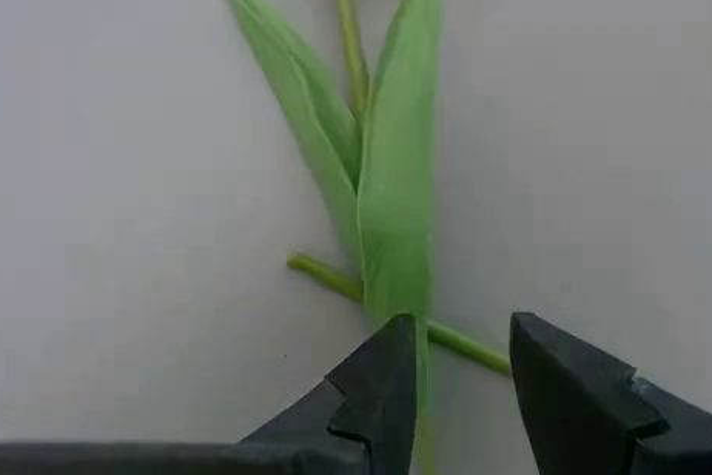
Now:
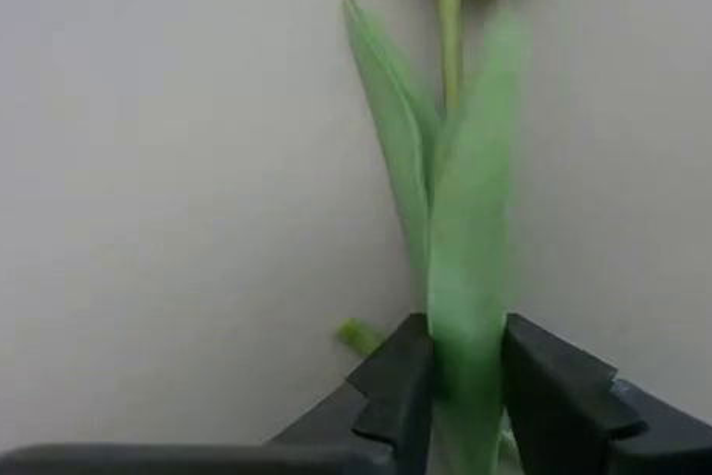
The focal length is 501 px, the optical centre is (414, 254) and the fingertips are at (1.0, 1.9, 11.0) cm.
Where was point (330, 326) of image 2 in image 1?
[280, 260]
